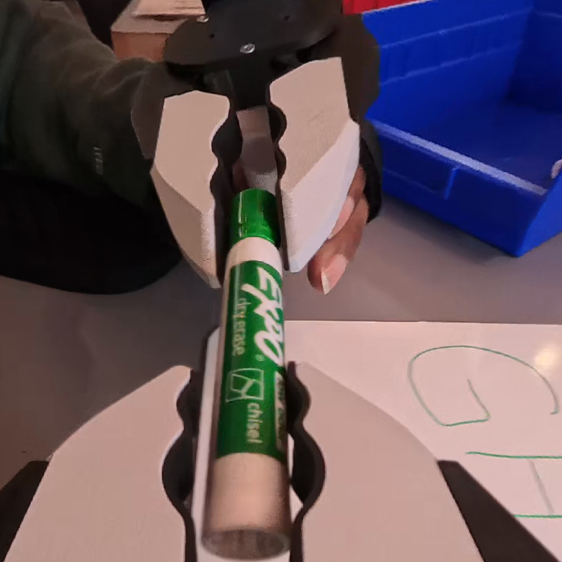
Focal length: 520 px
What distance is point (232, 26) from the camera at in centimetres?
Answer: 24.3
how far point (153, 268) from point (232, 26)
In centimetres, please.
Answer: 14.9
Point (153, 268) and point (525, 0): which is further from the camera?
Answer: point (525, 0)
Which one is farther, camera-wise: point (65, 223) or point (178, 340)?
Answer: point (65, 223)
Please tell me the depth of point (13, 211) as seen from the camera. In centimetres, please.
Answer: 37.3
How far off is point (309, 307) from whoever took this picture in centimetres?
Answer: 32.8
